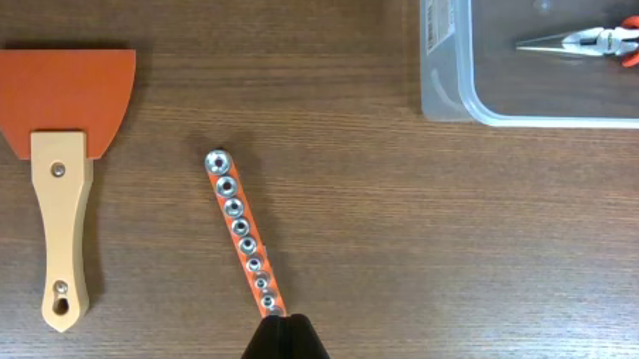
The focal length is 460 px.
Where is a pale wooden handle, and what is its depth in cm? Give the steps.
Location: (60, 163)
Opposite edges: (62, 132), (62, 331)
Apparent span = 331 - 132 = 199 px
Physical span ~ 12.8 cm
Distance = focal length * physical span / apparent span = 460 * 12.8 / 199 = 29.6 cm
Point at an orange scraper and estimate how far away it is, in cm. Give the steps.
Location: (57, 89)
Opposite edges: (58, 50), (58, 330)
Apparent span = 330 - 50 = 280 px
Physical span ~ 18.0 cm
Distance = focal length * physical span / apparent span = 460 * 18.0 / 280 = 29.6 cm
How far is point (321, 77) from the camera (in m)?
0.312
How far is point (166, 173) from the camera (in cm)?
31.0
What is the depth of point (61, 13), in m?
0.307
